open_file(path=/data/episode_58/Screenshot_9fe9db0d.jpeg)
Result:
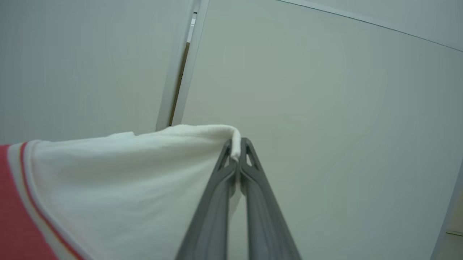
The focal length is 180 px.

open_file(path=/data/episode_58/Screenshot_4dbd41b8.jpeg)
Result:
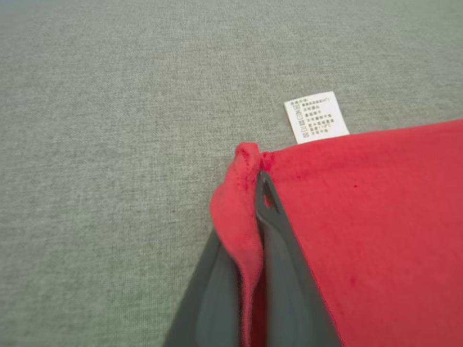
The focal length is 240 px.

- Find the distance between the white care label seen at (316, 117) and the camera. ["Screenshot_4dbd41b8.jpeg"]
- around 11.4 centimeters
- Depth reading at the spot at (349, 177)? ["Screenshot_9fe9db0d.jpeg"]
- around 61.2 centimeters
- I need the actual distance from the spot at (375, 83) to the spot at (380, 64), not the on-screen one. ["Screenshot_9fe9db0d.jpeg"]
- around 7.6 centimeters
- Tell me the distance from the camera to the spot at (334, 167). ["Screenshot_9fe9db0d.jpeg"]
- around 61.3 centimeters
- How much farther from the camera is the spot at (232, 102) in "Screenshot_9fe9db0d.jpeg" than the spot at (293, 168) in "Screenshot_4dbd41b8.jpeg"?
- 51.0 centimeters
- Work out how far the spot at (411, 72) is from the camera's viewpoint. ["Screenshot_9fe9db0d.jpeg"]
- around 62.6 centimeters
